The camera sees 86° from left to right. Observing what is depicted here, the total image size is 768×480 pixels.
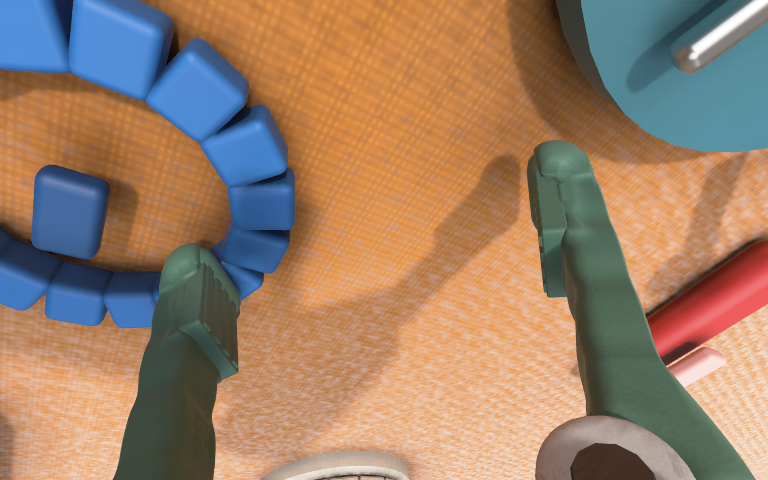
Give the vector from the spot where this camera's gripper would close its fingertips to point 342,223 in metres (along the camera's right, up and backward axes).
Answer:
(-0.011, 0.003, -0.017)

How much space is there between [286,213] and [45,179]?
6.0cm

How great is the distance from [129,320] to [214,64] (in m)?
0.103

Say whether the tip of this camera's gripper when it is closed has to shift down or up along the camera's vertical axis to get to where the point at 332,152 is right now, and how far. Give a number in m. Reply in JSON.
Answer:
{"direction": "up", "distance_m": 0.025}

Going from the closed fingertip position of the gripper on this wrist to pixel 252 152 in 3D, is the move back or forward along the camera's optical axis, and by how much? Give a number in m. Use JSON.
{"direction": "back", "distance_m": 0.022}

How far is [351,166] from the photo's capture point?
5.41 inches

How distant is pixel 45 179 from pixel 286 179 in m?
0.060

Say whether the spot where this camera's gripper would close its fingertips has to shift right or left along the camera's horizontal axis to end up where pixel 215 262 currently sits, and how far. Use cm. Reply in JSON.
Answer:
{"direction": "left", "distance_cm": 5.0}

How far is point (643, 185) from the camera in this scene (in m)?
0.162

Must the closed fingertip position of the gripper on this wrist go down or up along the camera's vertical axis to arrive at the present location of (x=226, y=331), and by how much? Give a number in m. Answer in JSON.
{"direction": "down", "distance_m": 0.029}

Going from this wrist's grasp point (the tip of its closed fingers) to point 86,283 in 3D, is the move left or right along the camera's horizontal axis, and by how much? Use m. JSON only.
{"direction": "left", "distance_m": 0.099}

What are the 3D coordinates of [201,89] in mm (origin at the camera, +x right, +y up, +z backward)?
(-45, 37, -101)

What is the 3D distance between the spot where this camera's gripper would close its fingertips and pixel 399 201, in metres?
0.021

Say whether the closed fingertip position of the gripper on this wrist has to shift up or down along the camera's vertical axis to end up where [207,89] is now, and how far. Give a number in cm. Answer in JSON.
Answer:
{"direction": "up", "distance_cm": 3.4}

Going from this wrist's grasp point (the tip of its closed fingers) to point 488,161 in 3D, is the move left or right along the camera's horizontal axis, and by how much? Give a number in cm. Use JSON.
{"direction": "right", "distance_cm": 4.1}

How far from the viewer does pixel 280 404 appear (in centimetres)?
23.6

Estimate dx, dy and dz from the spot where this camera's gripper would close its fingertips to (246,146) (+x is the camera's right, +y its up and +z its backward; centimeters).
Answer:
(-3.3, 2.2, 2.3)

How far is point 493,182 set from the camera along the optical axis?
0.493ft

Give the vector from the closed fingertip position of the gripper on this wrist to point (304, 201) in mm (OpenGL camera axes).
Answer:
(-24, 10, -8)

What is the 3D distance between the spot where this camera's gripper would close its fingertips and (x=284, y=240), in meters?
0.030
